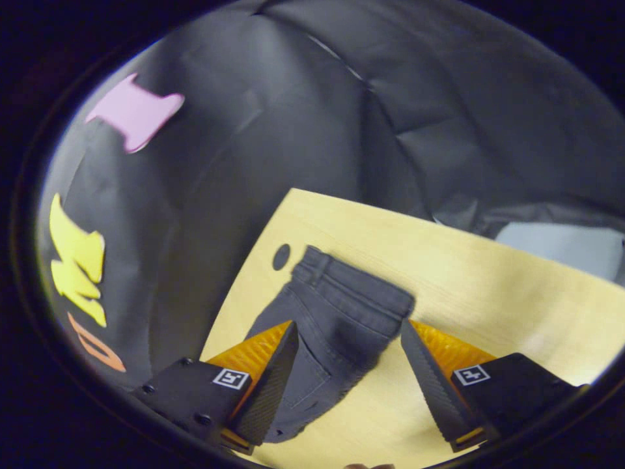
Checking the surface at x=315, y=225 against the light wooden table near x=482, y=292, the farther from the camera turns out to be the surface at x=315, y=225.
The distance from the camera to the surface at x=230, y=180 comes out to 405 mm.
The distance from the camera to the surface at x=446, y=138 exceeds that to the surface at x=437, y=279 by 358 mm.
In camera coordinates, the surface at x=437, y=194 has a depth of 679 mm.
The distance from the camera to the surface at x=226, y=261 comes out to 457 mm.
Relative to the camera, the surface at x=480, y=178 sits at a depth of 538 mm.
